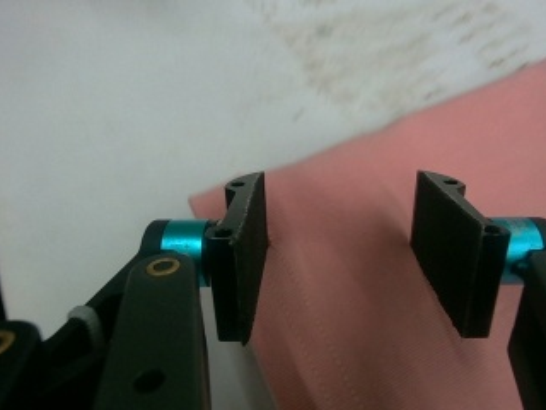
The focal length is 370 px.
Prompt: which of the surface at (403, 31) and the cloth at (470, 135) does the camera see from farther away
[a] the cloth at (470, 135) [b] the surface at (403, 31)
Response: b

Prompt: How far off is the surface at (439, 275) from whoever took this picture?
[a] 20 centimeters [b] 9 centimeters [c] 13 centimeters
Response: b

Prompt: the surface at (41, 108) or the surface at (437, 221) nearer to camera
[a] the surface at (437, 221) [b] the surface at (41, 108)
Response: a

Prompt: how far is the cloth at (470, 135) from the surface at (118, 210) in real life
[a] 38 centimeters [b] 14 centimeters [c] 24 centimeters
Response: b

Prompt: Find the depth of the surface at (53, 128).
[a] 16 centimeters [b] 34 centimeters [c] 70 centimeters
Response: a

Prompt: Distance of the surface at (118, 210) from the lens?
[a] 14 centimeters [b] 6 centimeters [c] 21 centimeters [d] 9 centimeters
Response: a

